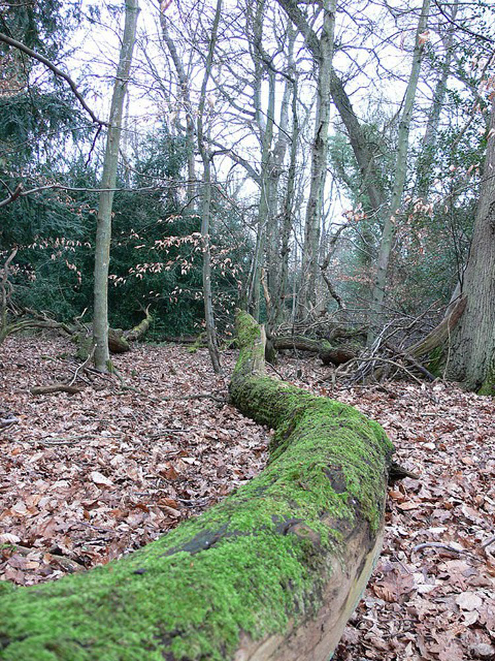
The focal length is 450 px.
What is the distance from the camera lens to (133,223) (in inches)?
639

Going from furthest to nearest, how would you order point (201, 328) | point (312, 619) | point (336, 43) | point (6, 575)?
point (201, 328) → point (336, 43) → point (6, 575) → point (312, 619)

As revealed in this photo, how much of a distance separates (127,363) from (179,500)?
7.91 meters

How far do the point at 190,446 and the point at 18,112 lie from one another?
24.5 feet

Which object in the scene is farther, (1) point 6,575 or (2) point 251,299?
(2) point 251,299

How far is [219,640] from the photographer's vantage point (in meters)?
1.24

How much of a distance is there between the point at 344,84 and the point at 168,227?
7465 mm

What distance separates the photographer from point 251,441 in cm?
541

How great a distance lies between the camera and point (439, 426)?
5684mm

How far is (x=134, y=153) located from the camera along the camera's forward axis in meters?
19.0

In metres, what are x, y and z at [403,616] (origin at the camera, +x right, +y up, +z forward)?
(0.85, -1.55, 2.43)

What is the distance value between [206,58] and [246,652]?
10.3 metres

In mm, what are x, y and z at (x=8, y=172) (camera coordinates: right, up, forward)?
(-4765, 3144, 8953)

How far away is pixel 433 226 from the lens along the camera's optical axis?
12180 mm

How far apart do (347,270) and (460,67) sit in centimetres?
1175

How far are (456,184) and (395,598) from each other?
834cm

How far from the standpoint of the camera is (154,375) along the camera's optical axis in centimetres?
1008

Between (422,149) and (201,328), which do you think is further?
(201,328)

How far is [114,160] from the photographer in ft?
28.8

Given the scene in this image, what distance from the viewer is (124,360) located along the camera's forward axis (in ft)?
38.8

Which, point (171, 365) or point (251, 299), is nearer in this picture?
point (171, 365)

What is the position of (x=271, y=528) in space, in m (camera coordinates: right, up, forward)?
(0.10, -0.80, 1.82)

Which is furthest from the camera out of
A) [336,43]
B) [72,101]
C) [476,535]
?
[336,43]
